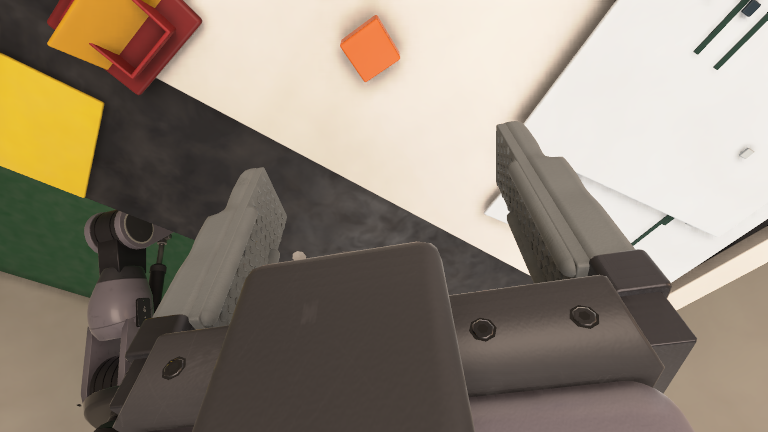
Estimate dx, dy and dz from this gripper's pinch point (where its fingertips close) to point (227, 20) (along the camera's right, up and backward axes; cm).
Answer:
(-13.1, 14.6, -15.2)

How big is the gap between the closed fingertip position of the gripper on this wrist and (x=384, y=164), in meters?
0.248

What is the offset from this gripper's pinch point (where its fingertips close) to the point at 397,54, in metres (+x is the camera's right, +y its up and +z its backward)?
(0.012, 0.119, -0.156)

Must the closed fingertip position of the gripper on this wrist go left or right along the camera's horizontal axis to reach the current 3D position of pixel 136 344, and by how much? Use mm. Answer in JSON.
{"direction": "left", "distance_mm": 60}

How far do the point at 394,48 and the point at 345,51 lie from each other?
4.1cm

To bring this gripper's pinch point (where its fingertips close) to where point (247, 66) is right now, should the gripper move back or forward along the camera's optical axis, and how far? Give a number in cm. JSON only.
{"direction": "forward", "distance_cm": 17.6}

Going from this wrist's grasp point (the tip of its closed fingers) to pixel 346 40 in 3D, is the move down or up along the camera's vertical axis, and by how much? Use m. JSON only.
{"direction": "up", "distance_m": 0.128}

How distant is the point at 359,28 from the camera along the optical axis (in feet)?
1.004

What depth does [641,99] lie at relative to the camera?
340 mm

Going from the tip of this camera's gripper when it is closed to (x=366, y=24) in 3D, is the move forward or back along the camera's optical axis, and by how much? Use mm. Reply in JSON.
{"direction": "forward", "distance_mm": 143}

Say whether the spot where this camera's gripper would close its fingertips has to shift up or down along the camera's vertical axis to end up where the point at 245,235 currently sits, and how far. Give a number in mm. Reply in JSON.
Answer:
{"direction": "down", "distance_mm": 24}

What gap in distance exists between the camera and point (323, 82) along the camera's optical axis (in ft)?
1.128

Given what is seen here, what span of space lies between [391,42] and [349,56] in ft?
0.122

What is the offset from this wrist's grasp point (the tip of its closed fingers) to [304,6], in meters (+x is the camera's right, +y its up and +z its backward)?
(-0.065, 0.155, -0.147)

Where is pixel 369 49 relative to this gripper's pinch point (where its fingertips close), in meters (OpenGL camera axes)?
(-0.012, 0.122, -0.152)

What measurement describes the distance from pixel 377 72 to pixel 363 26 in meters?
0.038

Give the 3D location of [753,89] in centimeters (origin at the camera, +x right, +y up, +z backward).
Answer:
(33.8, 11.6, -33.6)

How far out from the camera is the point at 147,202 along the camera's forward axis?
1.469 feet

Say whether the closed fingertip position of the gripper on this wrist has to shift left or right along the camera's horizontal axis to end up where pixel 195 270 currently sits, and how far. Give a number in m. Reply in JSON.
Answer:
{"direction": "left", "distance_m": 0.055}

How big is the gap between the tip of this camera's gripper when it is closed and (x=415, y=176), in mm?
260
